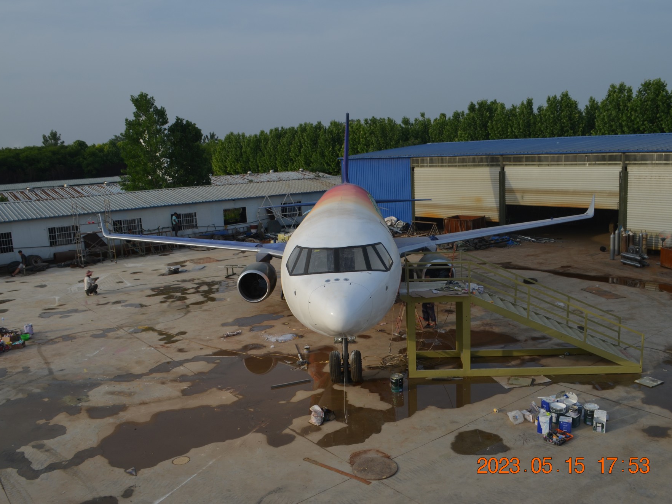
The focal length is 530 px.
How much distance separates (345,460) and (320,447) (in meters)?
0.78

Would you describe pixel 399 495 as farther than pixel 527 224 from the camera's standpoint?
No

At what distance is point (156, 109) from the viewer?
56.8 m

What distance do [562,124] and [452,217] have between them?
112 ft

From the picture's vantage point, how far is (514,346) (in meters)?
17.5

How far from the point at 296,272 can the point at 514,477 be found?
22.3 feet

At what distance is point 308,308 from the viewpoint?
41.6ft

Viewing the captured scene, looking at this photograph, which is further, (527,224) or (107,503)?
(527,224)

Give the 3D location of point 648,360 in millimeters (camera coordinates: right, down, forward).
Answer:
(9249, 3210, 15724)

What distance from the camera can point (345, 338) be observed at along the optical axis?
13.6 metres

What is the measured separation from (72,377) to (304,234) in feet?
28.1

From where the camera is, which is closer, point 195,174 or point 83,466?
point 83,466

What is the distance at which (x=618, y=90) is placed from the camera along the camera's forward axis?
197 ft

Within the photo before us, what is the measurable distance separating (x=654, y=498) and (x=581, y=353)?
7.42 m

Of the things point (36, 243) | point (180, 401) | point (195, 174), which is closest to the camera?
point (180, 401)

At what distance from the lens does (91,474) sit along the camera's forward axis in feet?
36.5

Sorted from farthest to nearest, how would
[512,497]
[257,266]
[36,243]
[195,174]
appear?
[195,174]
[36,243]
[257,266]
[512,497]

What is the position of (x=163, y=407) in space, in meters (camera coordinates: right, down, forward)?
(-4.55, 4.08, 14.08)

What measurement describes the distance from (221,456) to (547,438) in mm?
7083

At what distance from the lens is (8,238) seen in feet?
112

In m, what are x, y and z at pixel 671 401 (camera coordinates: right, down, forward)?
(8.28, 3.70, 13.10)

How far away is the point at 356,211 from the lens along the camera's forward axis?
55.4 feet

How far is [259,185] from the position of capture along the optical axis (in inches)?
1995
